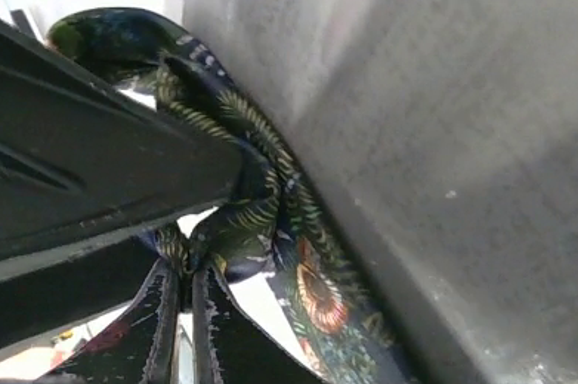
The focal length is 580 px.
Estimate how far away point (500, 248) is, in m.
0.09
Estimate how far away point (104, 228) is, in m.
0.11
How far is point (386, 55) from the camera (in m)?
0.09
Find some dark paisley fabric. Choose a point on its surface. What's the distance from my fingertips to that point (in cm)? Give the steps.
Where the fingertips would meet: at (189, 268), depth ≈ 14.9 cm
Dark paisley fabric: at (271, 232), depth ≈ 14.3 cm
Forward = object depth - fingertip depth = 14.3 - 14.9 = -0.6 cm
Right of the fingertips ≈ 2.0 cm
Down from the fingertips ≈ -1.0 cm
Straight-line distance = √(forward² + right² + down²) = √((-0.6)² + 2.0² + (-1.0)²) = 2.3 cm
